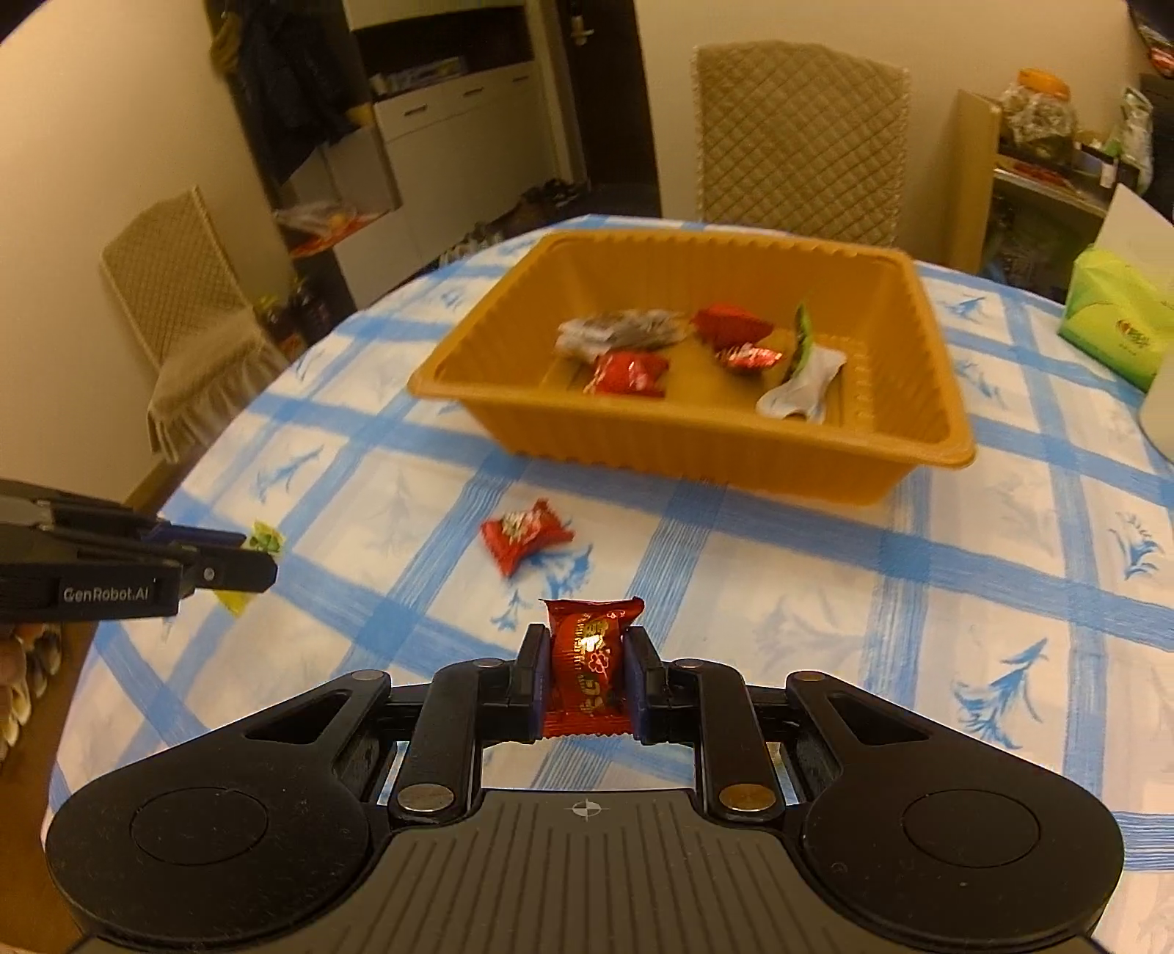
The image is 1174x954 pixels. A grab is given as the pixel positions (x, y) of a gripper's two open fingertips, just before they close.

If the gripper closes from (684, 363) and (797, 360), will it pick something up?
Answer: No

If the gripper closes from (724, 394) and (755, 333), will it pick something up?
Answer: Yes

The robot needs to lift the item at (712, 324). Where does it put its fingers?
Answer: [[706, 370], [768, 345]]

